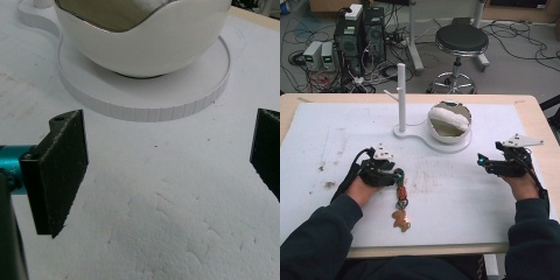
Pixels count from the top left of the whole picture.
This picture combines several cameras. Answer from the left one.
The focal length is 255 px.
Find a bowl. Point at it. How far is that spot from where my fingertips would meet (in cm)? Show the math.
Where the fingertips would meet: pixel (169, 154), depth: about 11.2 cm
Bowl: pixel (147, 40), depth: about 16.0 cm
Forward = object depth - fingertip depth = 16.0 - 11.2 = 4.8 cm
Right of the fingertips: about -1.0 cm
Down from the fingertips: about -6.9 cm
Distance = sqrt(forward^2 + right^2 + down^2) = sqrt(4.8^2 + (-1.0)^2 + (-6.9)^2) = 8.5 cm
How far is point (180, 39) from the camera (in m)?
0.165
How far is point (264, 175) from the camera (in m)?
0.103
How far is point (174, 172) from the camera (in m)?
0.179
